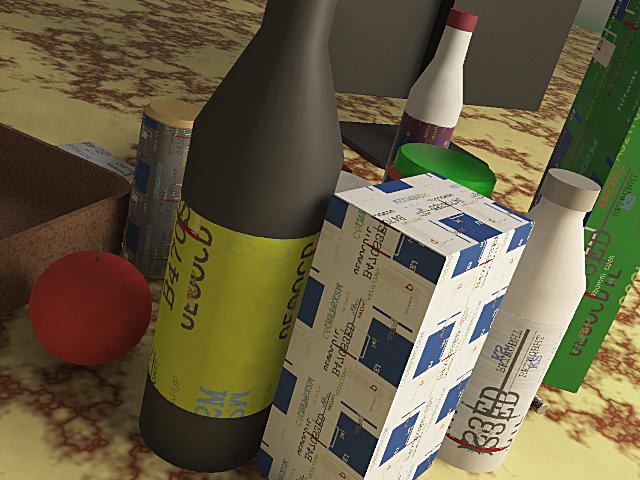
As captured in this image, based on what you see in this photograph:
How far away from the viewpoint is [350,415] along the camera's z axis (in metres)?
0.352

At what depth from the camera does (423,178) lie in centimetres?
38.8

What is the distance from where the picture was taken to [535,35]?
1.083m

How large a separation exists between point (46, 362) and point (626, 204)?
15.98 inches

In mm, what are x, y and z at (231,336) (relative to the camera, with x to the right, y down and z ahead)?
(-44, 48, 354)

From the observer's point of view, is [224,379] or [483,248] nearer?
[483,248]

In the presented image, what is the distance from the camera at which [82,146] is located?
2.490ft

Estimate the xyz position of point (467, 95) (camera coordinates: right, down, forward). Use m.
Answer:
(0.224, -0.219, 1.069)

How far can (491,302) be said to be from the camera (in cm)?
37.9

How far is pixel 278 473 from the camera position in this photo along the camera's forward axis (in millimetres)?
394

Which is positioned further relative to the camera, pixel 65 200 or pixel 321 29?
pixel 65 200

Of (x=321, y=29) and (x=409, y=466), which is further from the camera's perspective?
(x=409, y=466)

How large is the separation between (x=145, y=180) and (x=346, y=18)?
1.523ft

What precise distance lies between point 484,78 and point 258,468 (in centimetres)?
81.7

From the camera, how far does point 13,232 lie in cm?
56.3

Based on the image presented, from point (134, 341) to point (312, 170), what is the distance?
0.610ft

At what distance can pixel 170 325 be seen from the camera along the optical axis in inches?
14.40
